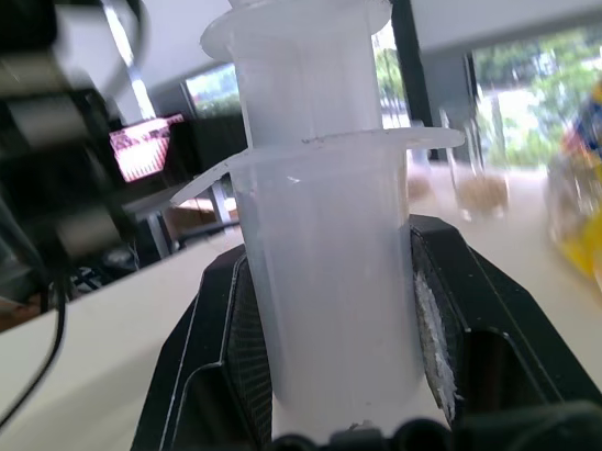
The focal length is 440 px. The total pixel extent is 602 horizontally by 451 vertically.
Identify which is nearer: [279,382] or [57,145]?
[279,382]

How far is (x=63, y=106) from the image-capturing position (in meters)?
0.126

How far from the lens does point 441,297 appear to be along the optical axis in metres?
0.068

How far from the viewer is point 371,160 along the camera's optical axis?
0.075 m

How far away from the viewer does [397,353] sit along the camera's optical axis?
83 millimetres

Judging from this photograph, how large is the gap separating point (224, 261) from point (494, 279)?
0.049m

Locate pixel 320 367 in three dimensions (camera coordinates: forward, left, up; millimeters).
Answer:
(81, -4, -27)

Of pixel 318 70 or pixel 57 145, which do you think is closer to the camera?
pixel 318 70

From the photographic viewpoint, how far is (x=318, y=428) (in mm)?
85

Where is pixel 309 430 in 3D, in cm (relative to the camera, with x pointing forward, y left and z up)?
(8.6, -0.2, -4.1)

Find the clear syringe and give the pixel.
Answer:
[320,266]

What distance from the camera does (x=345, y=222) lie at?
7.5 cm

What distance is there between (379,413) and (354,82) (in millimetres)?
63

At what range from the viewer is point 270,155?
7.5 centimetres

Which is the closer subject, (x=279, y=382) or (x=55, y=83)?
(x=279, y=382)

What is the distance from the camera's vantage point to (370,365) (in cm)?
8.2

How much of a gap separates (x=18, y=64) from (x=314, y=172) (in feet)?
0.318

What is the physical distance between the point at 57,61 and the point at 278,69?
8.0cm
